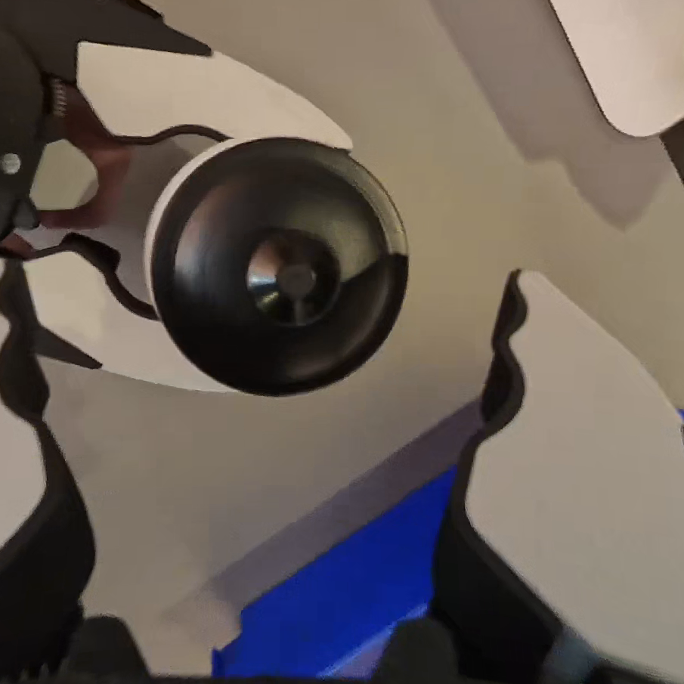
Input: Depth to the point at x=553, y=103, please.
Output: About 14.8 inches.
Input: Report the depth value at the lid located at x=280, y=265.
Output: About 5.4 inches.
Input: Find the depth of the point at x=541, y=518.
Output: About 3.0 inches.
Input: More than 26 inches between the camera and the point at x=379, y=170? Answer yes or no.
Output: No.
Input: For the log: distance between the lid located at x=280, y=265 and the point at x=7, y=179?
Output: About 3.8 inches.
